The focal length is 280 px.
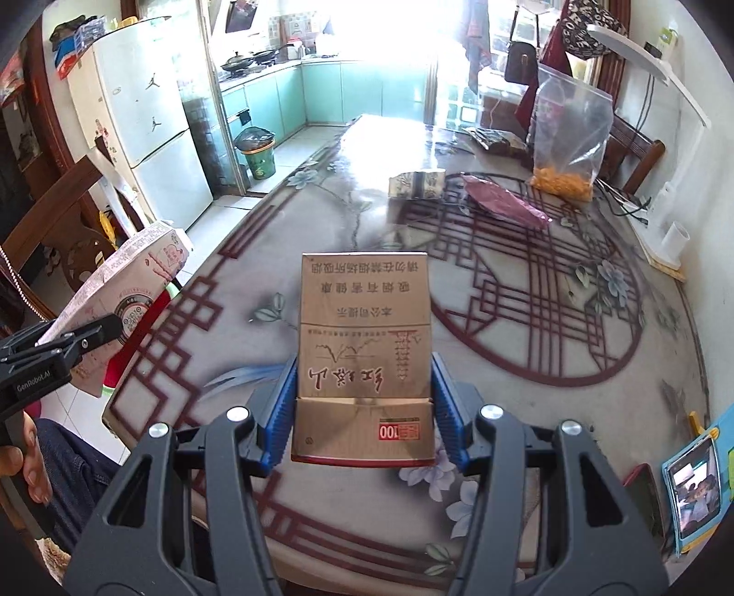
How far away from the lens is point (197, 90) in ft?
4.01

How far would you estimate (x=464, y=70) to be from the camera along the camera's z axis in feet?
2.76

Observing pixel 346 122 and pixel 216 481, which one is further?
pixel 346 122

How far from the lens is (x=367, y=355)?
107mm

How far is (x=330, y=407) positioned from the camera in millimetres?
101

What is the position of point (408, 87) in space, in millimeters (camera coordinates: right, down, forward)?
(385, -1802, 2062)

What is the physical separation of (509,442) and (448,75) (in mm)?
1271

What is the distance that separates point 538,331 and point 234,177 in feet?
6.57

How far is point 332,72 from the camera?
6.902 feet

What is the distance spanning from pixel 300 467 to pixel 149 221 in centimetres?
183.3

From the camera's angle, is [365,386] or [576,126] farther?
[576,126]

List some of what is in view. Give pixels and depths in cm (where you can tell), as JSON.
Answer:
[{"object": "purple wrapper", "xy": [502, 202], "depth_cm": 37.5}, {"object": "gold cigarette pack", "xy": [364, 348], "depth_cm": 10.8}, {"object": "patterned table", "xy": [527, 321], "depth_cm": 28.6}, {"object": "crumpled pale carton", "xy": [417, 183], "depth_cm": 39.3}, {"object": "tablet", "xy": [697, 485]}]

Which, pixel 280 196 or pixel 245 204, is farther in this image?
pixel 245 204

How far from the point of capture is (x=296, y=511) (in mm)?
176

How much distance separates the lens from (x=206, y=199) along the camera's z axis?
1683 millimetres

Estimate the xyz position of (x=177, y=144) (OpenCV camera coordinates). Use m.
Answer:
(-1.142, -0.874, 1.273)

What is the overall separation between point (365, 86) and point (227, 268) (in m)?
2.60

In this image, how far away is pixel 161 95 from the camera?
99.3 centimetres
